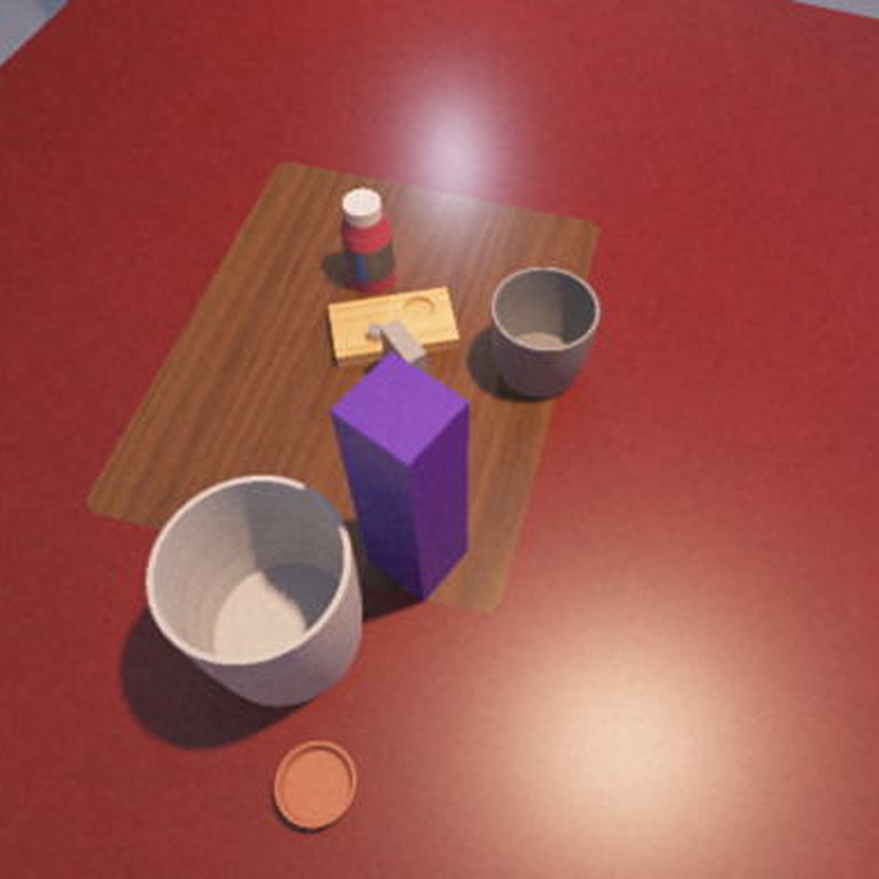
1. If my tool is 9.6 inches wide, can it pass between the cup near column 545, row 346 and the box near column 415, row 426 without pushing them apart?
No.
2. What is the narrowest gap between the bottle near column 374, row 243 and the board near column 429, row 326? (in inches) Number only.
0.6
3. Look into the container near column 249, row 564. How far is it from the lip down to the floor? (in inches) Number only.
4.5
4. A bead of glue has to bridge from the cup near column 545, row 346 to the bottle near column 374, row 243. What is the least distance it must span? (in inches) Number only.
4.4
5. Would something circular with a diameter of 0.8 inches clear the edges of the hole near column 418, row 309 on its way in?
Yes.
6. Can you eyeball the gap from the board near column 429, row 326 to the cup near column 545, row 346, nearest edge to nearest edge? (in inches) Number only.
1.3
